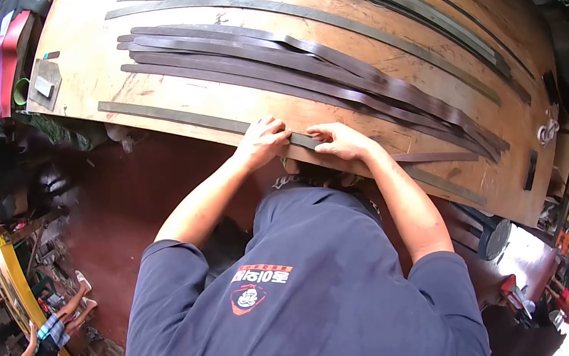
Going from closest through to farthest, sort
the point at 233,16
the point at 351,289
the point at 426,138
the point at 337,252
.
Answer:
the point at 351,289 < the point at 337,252 < the point at 233,16 < the point at 426,138

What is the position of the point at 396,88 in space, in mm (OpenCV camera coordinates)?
(281, -222, 505)

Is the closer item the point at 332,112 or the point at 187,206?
the point at 187,206

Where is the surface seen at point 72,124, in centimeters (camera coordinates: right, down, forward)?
(-100.2, -26.1, 74.1)

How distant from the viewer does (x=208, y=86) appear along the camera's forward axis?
52.7 cm

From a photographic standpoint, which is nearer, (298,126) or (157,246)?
(157,246)

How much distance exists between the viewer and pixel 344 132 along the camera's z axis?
1.499 ft

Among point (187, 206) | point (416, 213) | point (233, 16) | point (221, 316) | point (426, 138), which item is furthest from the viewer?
point (426, 138)

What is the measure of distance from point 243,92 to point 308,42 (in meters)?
0.205

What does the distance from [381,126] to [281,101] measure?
260 millimetres

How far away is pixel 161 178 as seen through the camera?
1566 mm

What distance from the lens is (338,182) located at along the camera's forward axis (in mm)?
1338

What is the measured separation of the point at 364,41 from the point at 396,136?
25.8 cm

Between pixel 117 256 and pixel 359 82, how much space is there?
95.20 inches

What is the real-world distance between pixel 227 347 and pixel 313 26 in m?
0.630

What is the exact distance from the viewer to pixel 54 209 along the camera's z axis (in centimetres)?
151.5

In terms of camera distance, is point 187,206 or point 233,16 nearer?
point 187,206

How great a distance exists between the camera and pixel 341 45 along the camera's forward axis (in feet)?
1.632

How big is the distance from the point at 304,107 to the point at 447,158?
0.472 meters

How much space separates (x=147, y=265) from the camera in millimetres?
287

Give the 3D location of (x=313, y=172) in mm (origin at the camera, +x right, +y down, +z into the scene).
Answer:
(175, -32, 1401)

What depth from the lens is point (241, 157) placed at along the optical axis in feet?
1.588

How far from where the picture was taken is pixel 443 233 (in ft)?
1.055
